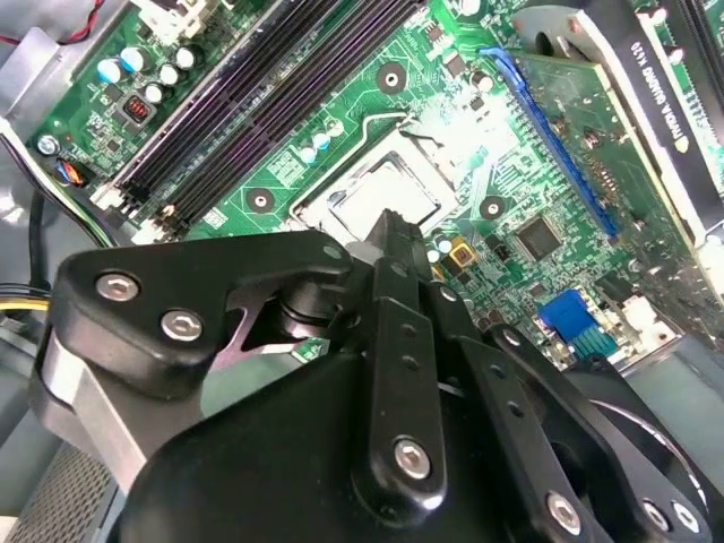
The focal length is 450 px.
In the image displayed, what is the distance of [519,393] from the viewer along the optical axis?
0.293 feet

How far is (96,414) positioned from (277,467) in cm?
3.3

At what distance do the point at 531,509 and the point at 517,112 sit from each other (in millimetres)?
165

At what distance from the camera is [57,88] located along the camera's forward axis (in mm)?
173

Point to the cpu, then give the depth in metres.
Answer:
(384,199), 0.197 metres

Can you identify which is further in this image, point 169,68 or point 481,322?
point 481,322

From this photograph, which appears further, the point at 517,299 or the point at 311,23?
the point at 517,299

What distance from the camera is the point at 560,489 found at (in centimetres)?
7.0

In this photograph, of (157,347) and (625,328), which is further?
(625,328)

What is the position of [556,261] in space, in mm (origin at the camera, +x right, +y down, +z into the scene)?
(99, -4, 227)

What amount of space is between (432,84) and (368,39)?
0.032 metres

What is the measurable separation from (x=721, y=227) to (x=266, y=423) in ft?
0.504

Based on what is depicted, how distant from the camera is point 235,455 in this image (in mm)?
59

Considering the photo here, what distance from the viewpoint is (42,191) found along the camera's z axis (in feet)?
0.595

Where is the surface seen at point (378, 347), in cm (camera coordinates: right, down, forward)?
(0.3, 1.5, 8.4)

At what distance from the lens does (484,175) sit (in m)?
0.201

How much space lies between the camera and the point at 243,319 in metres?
0.099

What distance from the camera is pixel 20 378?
0.753ft
